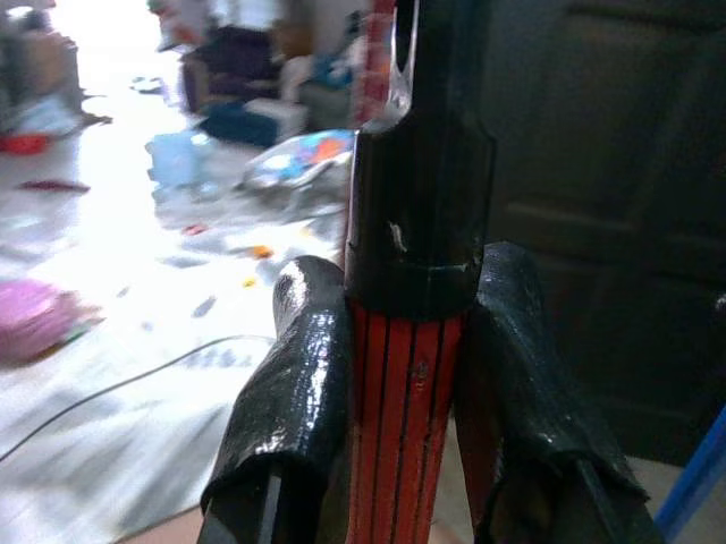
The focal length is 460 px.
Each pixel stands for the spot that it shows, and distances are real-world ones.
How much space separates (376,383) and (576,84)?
37.71 inches

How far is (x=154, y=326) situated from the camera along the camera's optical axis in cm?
138.8

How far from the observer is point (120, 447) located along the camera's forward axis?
102.1cm

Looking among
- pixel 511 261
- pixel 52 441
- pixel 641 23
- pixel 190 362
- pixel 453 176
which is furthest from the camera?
pixel 190 362

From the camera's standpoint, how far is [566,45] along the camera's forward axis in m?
0.850

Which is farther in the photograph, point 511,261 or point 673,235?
point 673,235

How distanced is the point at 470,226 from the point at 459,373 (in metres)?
0.028

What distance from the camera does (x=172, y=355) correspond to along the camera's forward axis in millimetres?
1298

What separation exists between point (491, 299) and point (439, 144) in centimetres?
2.8

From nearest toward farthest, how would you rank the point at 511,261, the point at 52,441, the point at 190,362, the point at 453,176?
the point at 453,176
the point at 511,261
the point at 52,441
the point at 190,362

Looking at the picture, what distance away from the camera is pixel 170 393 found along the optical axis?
117.4 cm

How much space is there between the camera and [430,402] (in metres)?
0.082

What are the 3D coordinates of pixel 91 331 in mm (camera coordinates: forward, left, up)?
(1332, 791, -174)

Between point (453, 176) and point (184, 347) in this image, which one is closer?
point (453, 176)

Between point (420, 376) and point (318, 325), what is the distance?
0.79 inches

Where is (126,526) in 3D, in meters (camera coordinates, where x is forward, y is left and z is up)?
(0.885, 0.457, -0.490)

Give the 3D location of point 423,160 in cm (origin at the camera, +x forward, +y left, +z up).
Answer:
(6.4, -0.8, 1.5)

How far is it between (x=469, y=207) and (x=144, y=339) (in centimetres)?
144.3

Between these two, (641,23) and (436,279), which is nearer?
(436,279)

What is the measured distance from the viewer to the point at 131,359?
1.256 meters

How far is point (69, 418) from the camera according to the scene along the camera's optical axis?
41.95 inches

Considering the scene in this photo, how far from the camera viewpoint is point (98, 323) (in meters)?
1.366

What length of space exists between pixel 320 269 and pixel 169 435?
1135 millimetres
